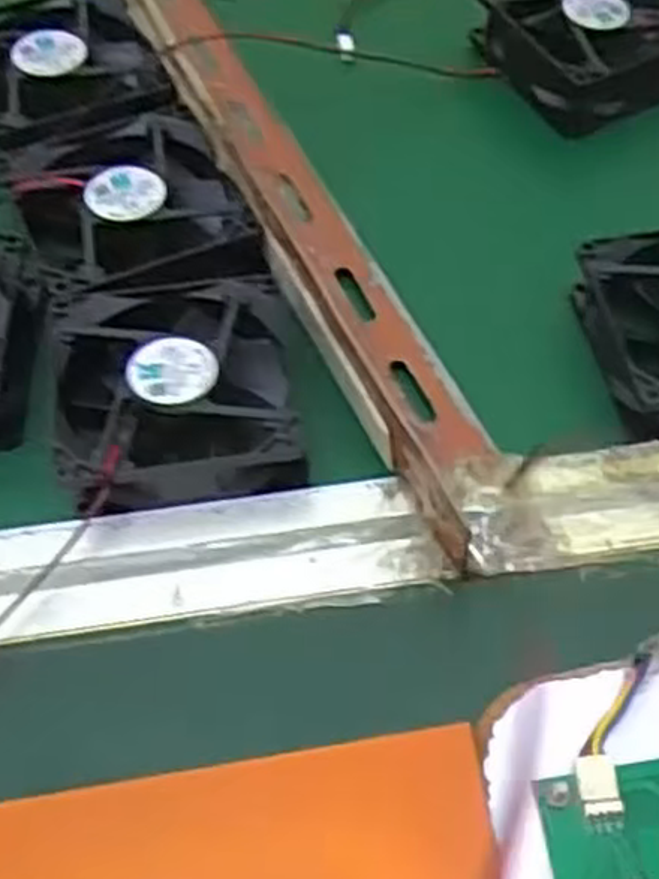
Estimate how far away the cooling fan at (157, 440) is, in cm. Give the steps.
Edges: (54, 415), (298, 415)
Physical size ≈ 8.5 cm
Apparent size = 298 - 54 = 244 px
Focal length ≈ 1070 px
Distance = focal length * physical size / apparent size = 1070 * 8.5 / 244 = 37.3 cm
